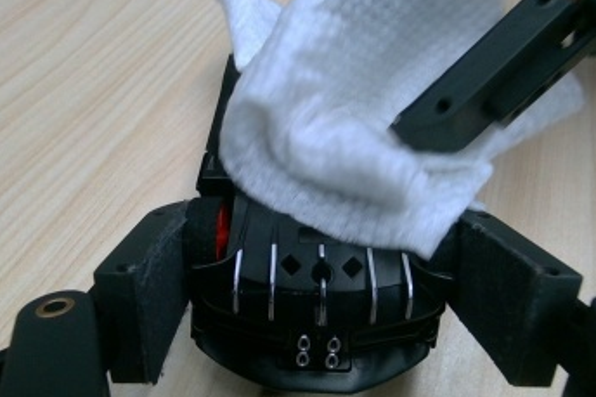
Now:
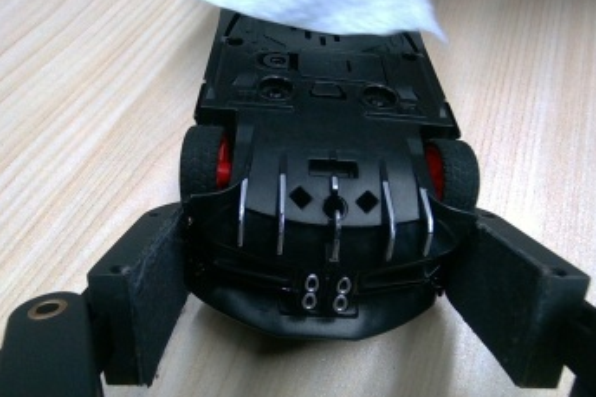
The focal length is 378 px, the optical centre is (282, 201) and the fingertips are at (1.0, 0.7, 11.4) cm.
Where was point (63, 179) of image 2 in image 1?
[51, 213]
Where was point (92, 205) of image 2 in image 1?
[78, 240]
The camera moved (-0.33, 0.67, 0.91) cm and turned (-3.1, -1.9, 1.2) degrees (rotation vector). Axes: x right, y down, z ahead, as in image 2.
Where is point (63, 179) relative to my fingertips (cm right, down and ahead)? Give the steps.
Same point in image 1: (51, 213)
Lens distortion: small
Corrected for the turn = (51, 213) rotated by (3.1, 1.9, -1.2) degrees = (68, 197)
Disparity in y = 197 - 179 = 18 px
Pixels from centre = 197 - 201 = -4 px
Depth = (focal length · move down - pixels from centre · move ahead) / disparity = (378 · 0.67 - (-4) · 0.91) / 18 = (253.26 - (-3.64)) / 18 = 256.9 / 18 = 14.3 cm
Right of the camera = (x - centre x) · depth / focal length = (63 - 282) · 14.3 / 378 = -8.3 cm
Down from the camera = (y - centre y) · depth / focal length = (179 - 201) · 14.3 / 378 = -0.8 cm
From the fingertips = (right, down, depth) - fingertips = (-8.3, -0.8, 14.3) - (1.0, 0.7, 11.4) = (-9.3, -1.5, 2.9) cm
Between the fingers? no
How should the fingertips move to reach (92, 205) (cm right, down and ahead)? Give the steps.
Same point in image 1: (78, 240)
Lens distortion: small
Corrected for the turn = (78, 240) rotated by (3.1, 1.9, -1.2) degrees = (95, 223)
Disparity in y = 223 - 205 = 18 px
Pixels from centre = 223 - 201 = 22 px
Depth = (focal length · move down - pixels from centre · move ahead) / disparity = (378 · 0.67 - 22 · 0.91) / 18 = (253.26 - 20.02) / 18 = 233.24 / 18 = 13.0 cm
Right of the camera = (x - centre x) · depth / focal length = (92 - 282) · 13.0 / 378 = -6.5 cm
Down from the camera = (y - centre y) · depth / focal length = (205 - 201) · 13.0 / 378 = 0.1 cm
From the fingertips = (right, down, depth) - fingertips = (-6.5, 0.1, 13.0) - (1.0, 0.7, 11.4) = (-7.5, -0.6, 1.6) cm
Between the fingers? no
